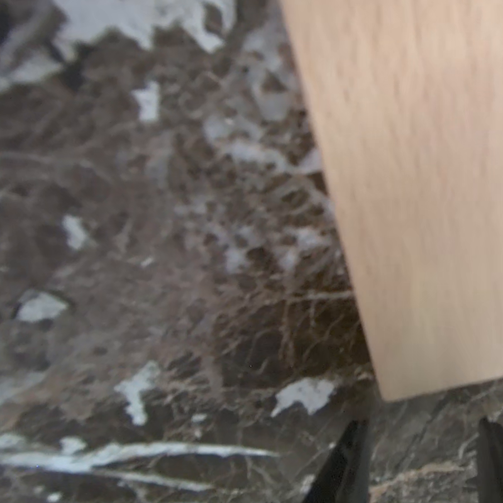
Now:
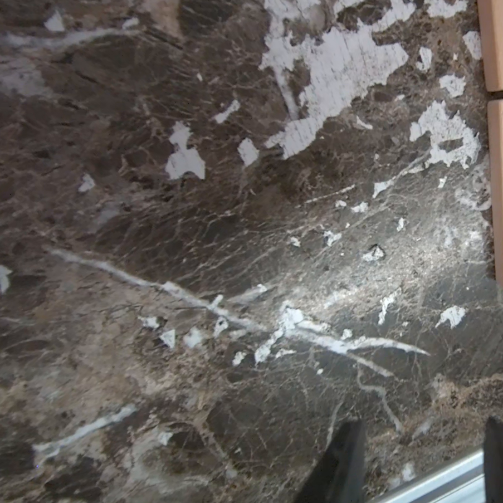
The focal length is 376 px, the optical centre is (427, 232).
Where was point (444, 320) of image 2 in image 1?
[289, 403]
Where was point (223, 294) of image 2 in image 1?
out of view
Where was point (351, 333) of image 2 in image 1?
[81, 443]
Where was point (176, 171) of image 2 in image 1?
out of view
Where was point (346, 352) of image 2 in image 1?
[90, 470]
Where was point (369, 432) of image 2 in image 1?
out of view
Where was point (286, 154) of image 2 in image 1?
out of view
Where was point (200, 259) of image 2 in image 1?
out of view
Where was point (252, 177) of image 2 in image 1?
out of view
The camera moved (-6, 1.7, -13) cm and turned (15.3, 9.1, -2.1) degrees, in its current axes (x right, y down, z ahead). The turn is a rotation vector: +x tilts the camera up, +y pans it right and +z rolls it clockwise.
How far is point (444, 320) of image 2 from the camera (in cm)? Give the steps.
Same point in image 1: (289, 403)
Lens distortion: small, but non-square pixels can throw off triangulation
Depth ≈ 20.4 cm
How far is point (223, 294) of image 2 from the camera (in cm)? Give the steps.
Same point in image 1: out of view, so can't triangulate
Depth ≈ 16.9 cm
